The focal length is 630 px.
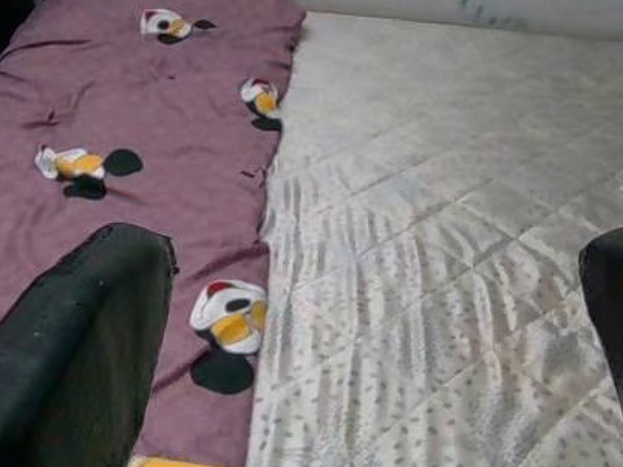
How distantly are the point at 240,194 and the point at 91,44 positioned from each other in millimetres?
490

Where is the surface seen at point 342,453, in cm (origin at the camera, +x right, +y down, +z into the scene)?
(2.6, 18.4, 53.7)

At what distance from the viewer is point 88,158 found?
82.3 centimetres

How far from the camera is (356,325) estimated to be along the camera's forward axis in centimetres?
65.3

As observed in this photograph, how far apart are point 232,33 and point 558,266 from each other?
725 millimetres

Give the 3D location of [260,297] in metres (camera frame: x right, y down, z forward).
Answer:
(-0.052, 0.065, 0.657)

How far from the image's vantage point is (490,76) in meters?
1.187

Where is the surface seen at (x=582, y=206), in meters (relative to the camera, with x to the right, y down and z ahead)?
(0.371, -0.037, 0.856)

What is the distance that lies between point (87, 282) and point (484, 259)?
2.350 feet

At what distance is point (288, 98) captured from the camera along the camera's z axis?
104.2 cm

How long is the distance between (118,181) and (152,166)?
0.053m

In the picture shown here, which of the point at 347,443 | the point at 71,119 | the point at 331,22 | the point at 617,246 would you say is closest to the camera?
the point at 617,246

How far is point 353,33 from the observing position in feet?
4.281

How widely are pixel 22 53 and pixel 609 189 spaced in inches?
37.35

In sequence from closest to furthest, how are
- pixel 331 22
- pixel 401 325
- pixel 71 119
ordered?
1. pixel 401 325
2. pixel 71 119
3. pixel 331 22

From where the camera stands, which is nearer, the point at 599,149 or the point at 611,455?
the point at 611,455

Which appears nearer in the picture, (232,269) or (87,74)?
(232,269)

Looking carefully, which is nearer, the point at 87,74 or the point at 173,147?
the point at 173,147

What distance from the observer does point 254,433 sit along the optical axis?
54.7cm

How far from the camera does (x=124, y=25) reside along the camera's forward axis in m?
1.123

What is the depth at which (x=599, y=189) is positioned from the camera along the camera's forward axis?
2.941 ft

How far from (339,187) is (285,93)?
284mm

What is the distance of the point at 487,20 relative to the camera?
55.62 inches
